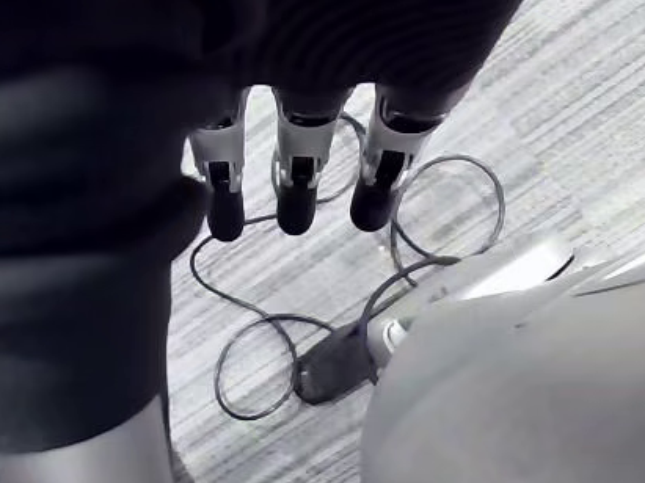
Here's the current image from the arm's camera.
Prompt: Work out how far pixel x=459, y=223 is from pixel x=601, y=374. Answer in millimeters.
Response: 475 mm

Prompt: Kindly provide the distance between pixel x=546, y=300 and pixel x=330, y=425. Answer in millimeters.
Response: 411 mm

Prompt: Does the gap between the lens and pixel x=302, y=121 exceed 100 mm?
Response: yes

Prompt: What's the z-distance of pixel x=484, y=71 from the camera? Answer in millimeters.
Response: 591 mm

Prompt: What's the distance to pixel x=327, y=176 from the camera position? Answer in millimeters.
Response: 589 mm

